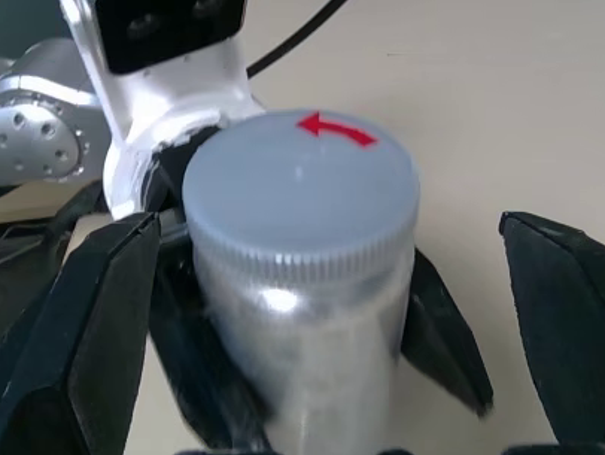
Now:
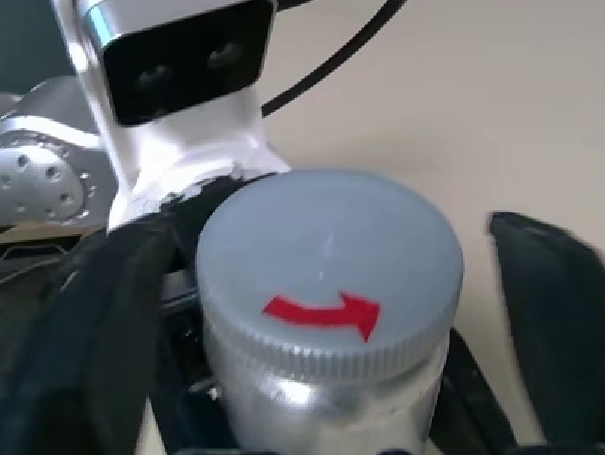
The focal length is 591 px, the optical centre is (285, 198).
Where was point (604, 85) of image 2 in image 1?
[594, 64]
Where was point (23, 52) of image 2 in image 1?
[19, 31]
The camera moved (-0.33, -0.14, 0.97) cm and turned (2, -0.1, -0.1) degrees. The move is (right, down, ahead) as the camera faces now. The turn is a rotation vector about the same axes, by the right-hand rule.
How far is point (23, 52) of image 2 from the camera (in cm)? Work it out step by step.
Same point in image 1: (19, 31)
Lens distortion: small
With the camera's turn undone = (19, 31) rotated by (-2, 0.1, 0.1) degrees = (23, 53)
Disparity in y = 53 − 52 = 1 px, too small to triangulate
Depth ≈ 130.9 cm
